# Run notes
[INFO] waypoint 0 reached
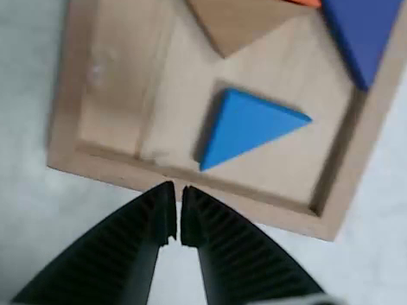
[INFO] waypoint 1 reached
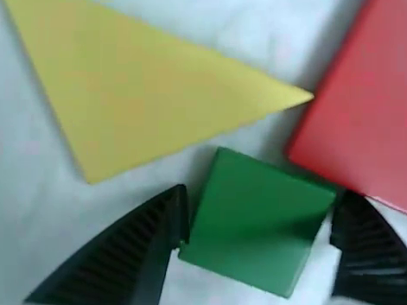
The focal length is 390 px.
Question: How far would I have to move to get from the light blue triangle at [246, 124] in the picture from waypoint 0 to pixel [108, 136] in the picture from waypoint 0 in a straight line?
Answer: Approximately 6.0 cm

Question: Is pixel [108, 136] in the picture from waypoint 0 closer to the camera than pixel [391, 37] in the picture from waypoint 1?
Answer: No

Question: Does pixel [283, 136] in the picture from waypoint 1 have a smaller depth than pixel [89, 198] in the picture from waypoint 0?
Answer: Yes

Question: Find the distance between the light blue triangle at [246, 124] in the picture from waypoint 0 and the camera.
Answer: Approximately 16.6 cm

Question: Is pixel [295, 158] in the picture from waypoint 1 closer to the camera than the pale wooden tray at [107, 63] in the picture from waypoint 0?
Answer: Yes

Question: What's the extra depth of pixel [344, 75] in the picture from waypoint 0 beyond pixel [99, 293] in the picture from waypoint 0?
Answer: Approximately 7.9 cm

